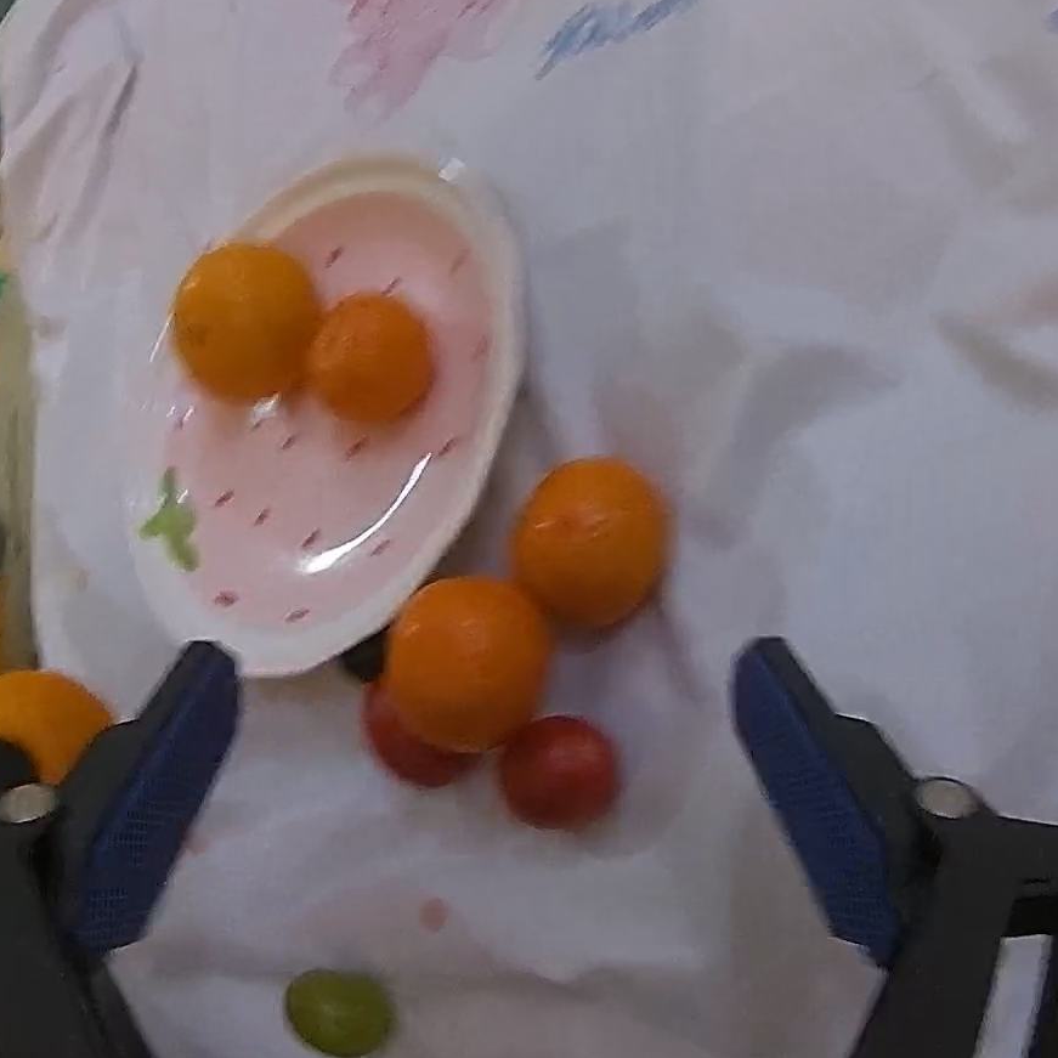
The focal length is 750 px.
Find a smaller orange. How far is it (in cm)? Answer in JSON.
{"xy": [371, 363], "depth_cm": 23.5}
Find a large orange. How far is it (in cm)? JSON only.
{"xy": [465, 671], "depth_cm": 16.6}
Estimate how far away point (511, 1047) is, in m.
0.156
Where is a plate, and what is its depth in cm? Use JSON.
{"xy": [283, 527], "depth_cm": 27.6}
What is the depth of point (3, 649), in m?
1.228
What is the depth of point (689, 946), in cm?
13.9
